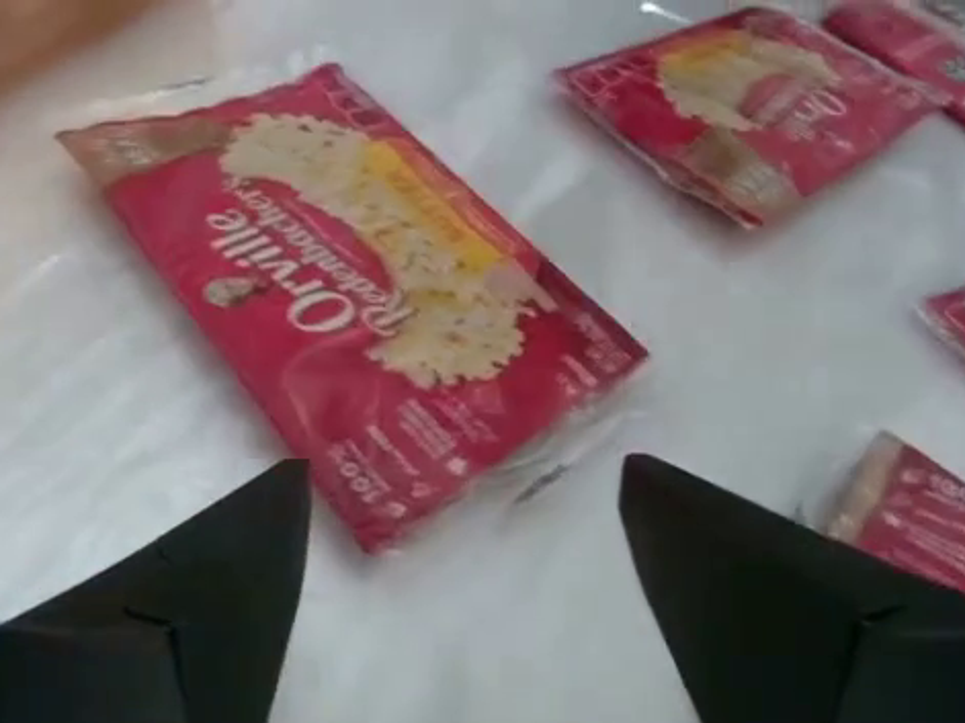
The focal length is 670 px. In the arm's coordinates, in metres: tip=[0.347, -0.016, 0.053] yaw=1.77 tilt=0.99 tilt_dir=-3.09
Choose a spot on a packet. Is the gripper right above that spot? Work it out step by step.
Packet: at (423, 351)
Where the gripper would land: (397, 599)
Gap right in the picture ≈ 0.003 m
Gap up in the picture ≈ 0.063 m
Picture right, in the arm's axes = (cos(yaw), sin(yaw)) = (cos(1.77), sin(1.77)) = (-0.198, 0.980)
Picture up, in the arm's axes = (-sin(yaw), cos(yaw)) = (-0.980, -0.198)
Move = gap right * picture right + gap up * picture up = 0.003 * (-0.198, 0.980) + 0.063 * (-0.980, -0.198) = (-0.062, -0.010) m
Goal = tip + move = (0.347, -0.016) + (-0.062, -0.010) = (0.285, -0.026) m
Distance to move = sqrt((-0.062)^2 + (-0.010)^2) = 0.063 m
Lined up (within 0.02 m)? 0.063 >= 0.02, so no
